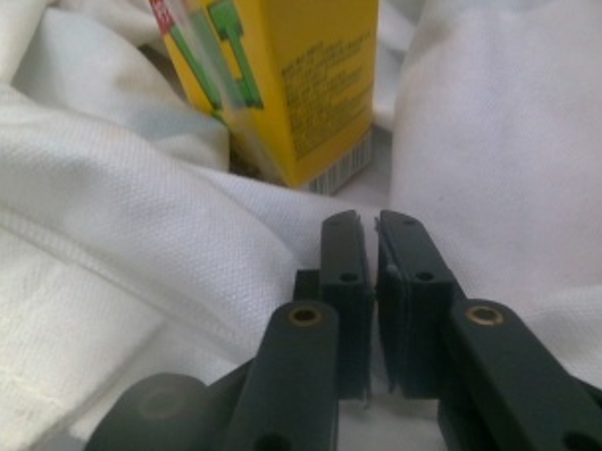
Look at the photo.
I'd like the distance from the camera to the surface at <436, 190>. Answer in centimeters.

10.4

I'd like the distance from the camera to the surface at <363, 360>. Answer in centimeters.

7.8

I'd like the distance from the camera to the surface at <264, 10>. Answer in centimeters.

10.2

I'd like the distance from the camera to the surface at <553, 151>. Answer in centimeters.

11.4

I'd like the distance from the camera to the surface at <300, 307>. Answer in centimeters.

7.2

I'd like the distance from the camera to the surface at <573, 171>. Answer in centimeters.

10.3

